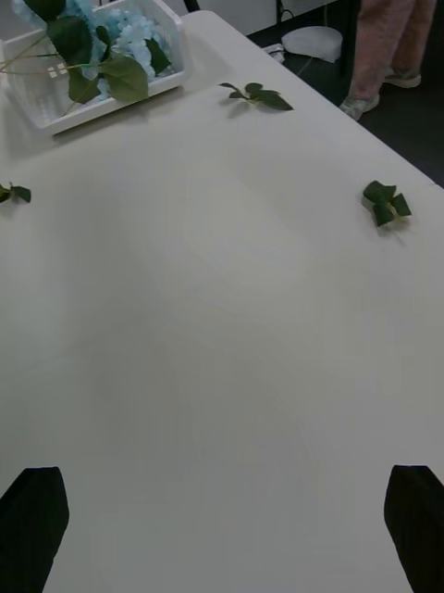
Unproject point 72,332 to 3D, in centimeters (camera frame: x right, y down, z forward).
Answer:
(-19.6, 4.6, 49.0)

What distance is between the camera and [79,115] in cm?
73.1

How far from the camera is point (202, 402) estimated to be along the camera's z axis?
1.344 ft

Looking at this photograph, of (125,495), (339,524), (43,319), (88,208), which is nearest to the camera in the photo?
(339,524)

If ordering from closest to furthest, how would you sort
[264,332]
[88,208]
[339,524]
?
[339,524] < [264,332] < [88,208]

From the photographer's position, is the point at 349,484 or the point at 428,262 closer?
the point at 349,484

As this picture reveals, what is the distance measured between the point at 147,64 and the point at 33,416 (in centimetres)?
68.8

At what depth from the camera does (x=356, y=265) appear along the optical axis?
1.558ft

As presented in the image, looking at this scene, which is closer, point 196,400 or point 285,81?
point 196,400

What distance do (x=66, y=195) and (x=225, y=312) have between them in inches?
15.70

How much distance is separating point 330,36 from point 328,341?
2419 millimetres

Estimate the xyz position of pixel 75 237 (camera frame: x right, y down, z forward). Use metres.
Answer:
(-0.231, -0.098, 0.591)

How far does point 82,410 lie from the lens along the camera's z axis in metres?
0.427

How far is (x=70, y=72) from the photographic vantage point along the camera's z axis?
805 mm

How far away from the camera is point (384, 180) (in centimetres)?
55.0

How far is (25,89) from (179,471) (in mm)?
886

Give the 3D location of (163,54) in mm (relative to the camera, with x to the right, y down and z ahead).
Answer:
(-115, -516, 763)

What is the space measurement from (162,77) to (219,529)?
2.825 feet

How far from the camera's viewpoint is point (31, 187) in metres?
0.687

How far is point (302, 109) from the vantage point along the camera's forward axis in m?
0.683

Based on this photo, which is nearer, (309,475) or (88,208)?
(309,475)

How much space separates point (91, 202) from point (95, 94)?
343mm

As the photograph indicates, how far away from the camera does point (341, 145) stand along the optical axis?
0.608 meters
